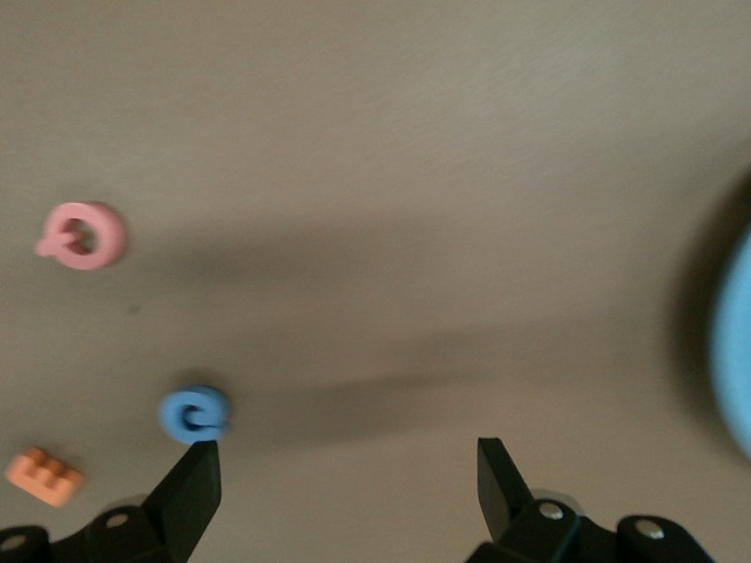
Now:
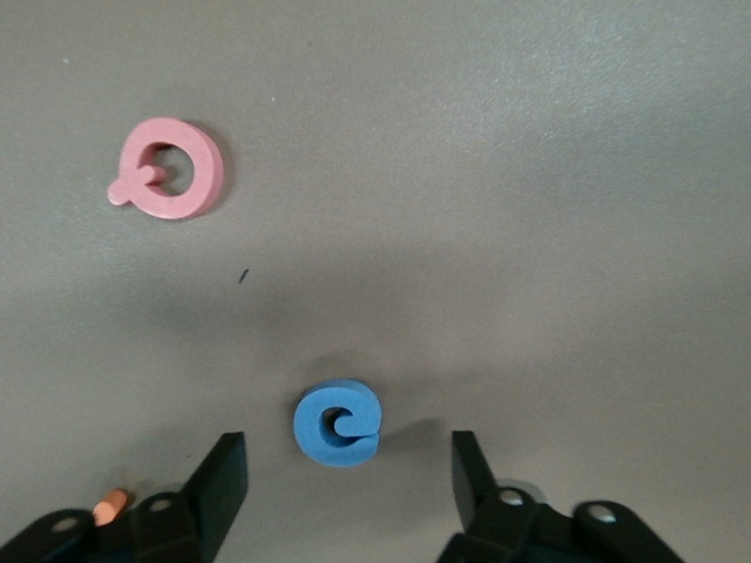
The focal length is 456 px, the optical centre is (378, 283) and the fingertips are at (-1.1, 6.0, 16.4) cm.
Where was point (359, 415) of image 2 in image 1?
[207, 411]
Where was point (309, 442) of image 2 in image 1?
[169, 427]
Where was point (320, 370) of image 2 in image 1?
[184, 377]
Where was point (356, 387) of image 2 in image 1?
[206, 392]
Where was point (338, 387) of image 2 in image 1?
[192, 391]
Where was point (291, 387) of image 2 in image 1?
[163, 387]
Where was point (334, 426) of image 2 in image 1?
[189, 417]
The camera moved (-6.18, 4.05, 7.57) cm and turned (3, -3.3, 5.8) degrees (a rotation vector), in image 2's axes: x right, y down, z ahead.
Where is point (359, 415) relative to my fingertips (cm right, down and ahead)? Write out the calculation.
Same point in image 1: (207, 411)
Lens distortion: small
Without the rotation = (207, 411) rotated by (-3, 3.3, -5.8) degrees = (249, 450)
Shift in x = 249 - 359 = -110 px
Pixels from centre = 249 - 378 = -129 px
Depth = (focal length * move right - pixels from centre * move ahead) / shift = (456 * (-6.18) - (-129) * 7.57) / (-110) = (-2818.08 - (-976.53)) / (-110) = -1841.55 / (-110) = 16.7 cm
Right of the camera = (x - centre x) * depth / focal length = (359 - 378) * 16.7 / 456 = -0.7 cm
Down from the camera = (y - centre y) * depth / focal length = (415 - 283) * 16.7 / 456 = 4.8 cm
From the fingertips = (right, down, depth) - fingertips = (-0.7, 4.8, 16.7) - (-1.1, 6.0, 16.4) = (0.4, -1.2, 0.3) cm
Between the fingers? maybe
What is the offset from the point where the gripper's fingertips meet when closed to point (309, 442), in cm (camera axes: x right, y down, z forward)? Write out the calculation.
Same point in image 1: (169, 427)
Lens distortion: small
Without the rotation = (169, 427) rotated by (-3, 3.3, -5.8) degrees = (213, 469)
Shift in x = 213 - 309 = -96 px
Pixels from centre = 213 - 378 = -165 px
Depth = (focal length * move right - pixels from centre * move ahead) / shift = (456 * (-6.18) - (-165) * 7.57) / (-96) = (-2818.08 - (-1249.05)) / (-96) = -1569.03 / (-96) = 16.3 cm
Right of the camera = (x - centre x) * depth / focal length = (309 - 378) * 16.3 / 456 = -2.5 cm
Down from the camera = (y - centre y) * depth / focal length = (442 - 283) * 16.3 / 456 = 5.7 cm
From the fingertips = (right, down, depth) - fingertips = (-2.5, 5.7, 16.3) - (-1.1, 6.0, 16.4) = (-1.4, -0.3, -0.1) cm
Between the fingers? yes
